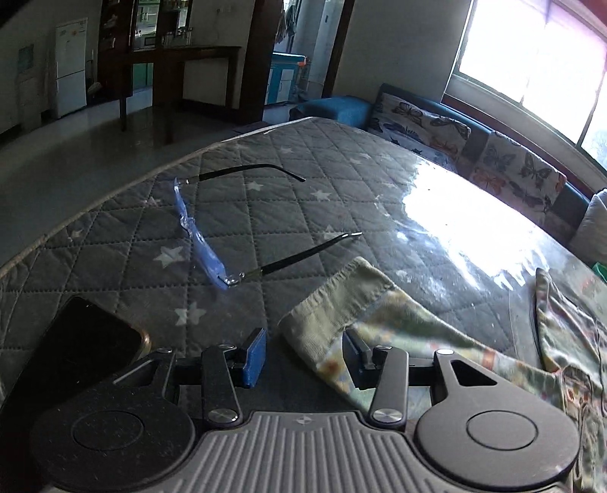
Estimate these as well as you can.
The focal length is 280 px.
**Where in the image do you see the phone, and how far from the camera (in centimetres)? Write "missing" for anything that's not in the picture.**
<84, 349>, 13 centimetres

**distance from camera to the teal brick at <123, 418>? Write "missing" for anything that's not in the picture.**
missing

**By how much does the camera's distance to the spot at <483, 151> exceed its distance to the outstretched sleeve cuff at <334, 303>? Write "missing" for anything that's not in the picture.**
122 centimetres.

